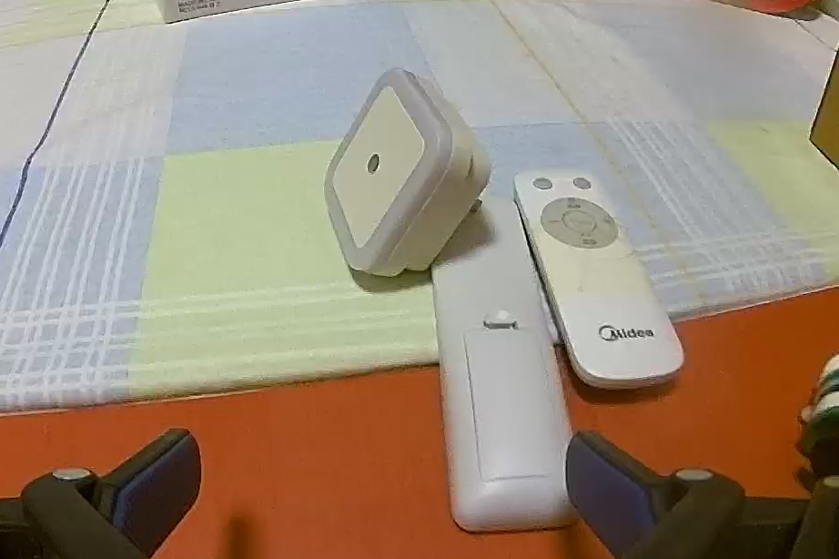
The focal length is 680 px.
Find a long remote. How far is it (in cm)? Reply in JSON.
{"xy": [505, 420], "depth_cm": 19.6}
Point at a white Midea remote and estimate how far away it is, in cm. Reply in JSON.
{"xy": [621, 341], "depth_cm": 22.1}
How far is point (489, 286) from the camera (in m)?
0.245
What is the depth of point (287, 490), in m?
0.196
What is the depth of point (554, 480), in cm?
18.4
